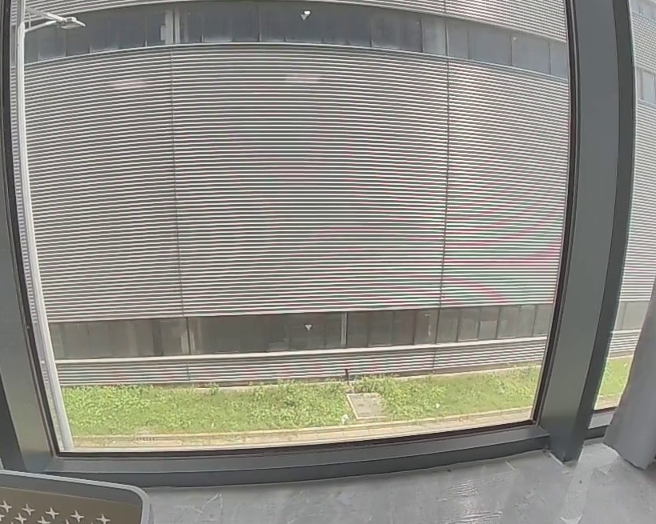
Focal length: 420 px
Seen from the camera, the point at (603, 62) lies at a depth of 37 inches.
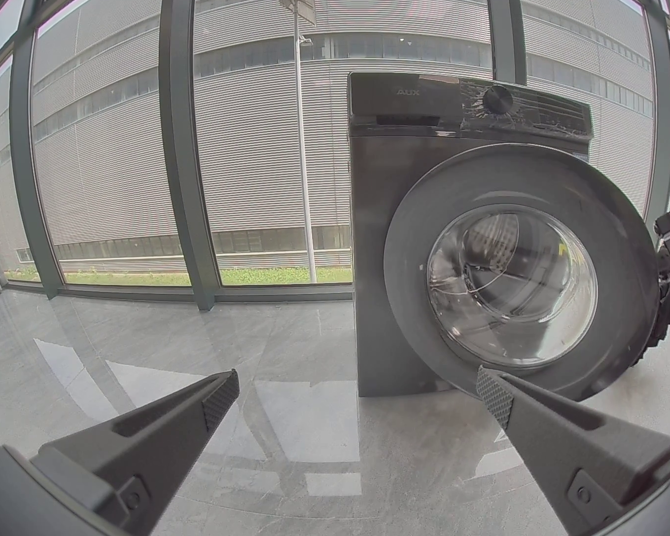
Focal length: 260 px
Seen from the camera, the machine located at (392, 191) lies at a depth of 18 inches.
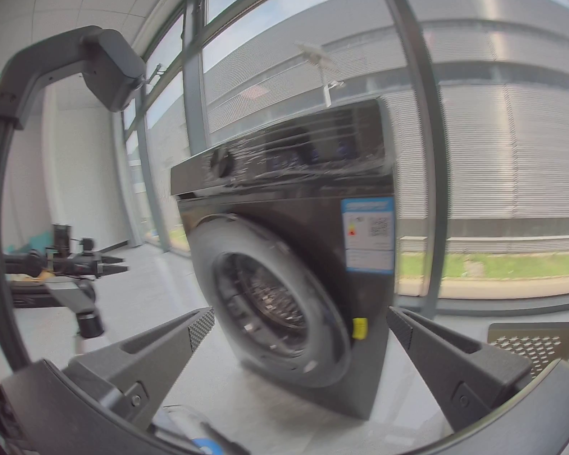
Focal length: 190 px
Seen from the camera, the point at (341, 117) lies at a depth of 8 inches.
